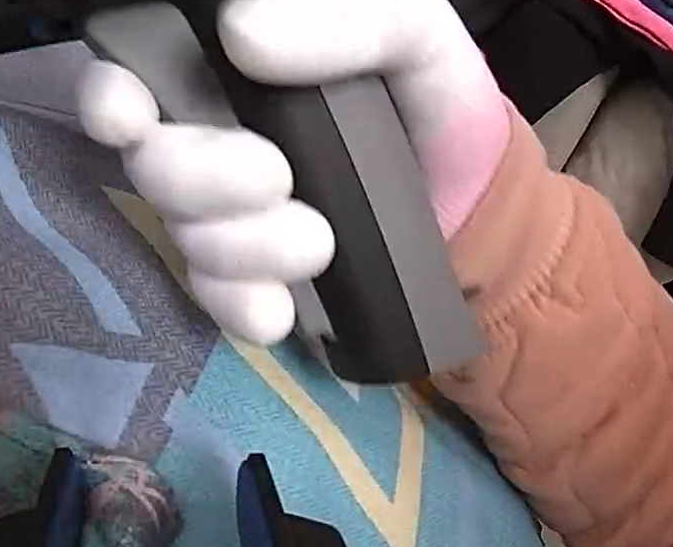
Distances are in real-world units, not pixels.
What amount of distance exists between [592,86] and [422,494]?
15.19 inches

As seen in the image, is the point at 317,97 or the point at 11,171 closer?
the point at 317,97

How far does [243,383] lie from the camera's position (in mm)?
168

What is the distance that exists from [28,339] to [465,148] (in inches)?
4.75

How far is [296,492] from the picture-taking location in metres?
0.155

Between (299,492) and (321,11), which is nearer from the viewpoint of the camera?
(321,11)

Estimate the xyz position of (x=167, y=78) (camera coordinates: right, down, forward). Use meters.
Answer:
(-0.035, -0.043, 0.125)

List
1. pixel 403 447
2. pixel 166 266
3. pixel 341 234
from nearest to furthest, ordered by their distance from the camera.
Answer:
pixel 341 234, pixel 166 266, pixel 403 447

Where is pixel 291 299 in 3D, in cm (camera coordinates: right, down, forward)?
(-1.1, 0.6, 15.0)

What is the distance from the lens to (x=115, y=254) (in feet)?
0.543

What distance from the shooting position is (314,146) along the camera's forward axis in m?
0.135

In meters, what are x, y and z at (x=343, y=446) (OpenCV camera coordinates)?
(0.003, 0.051, 0.182)

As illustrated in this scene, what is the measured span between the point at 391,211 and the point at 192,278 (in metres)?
0.050

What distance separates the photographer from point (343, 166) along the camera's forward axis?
0.139 m

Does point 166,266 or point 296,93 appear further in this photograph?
point 166,266

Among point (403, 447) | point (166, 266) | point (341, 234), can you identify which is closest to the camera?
point (341, 234)

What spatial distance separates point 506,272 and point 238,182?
97mm

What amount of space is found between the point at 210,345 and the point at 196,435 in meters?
0.032

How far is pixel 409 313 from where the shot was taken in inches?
5.97

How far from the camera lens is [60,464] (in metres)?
0.099

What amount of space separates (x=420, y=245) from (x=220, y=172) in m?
0.052

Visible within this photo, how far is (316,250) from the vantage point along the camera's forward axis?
13.8 cm

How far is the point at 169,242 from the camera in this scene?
18.7 centimetres
